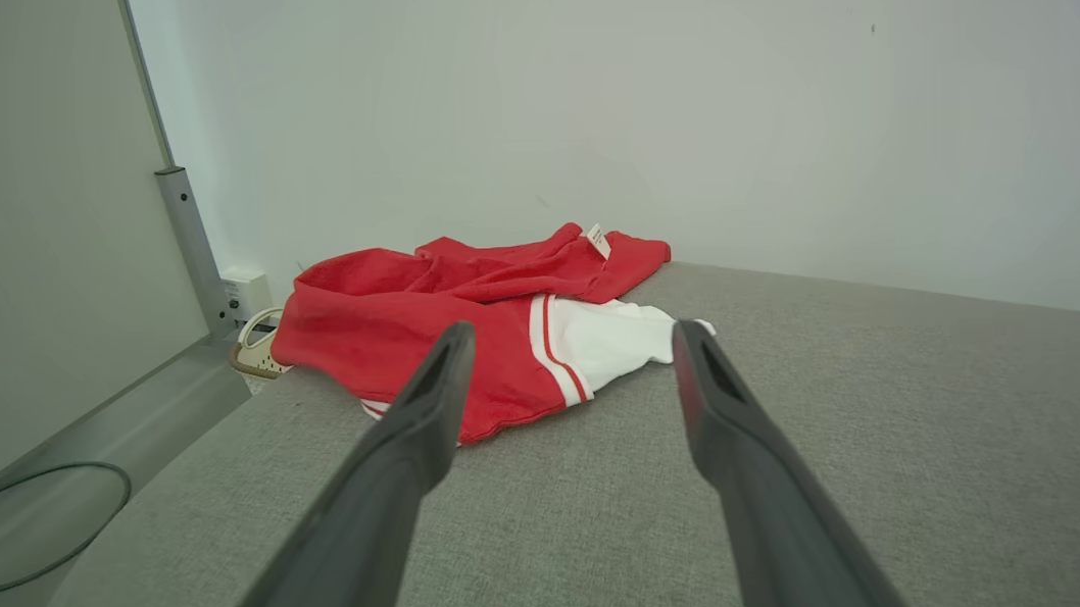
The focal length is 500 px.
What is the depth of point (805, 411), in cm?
27.8
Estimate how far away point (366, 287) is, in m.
0.38
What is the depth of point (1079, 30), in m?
0.47
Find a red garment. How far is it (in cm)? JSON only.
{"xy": [379, 299], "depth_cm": 31.1}
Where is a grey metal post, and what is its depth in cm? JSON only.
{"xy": [175, 185], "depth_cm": 74.8}
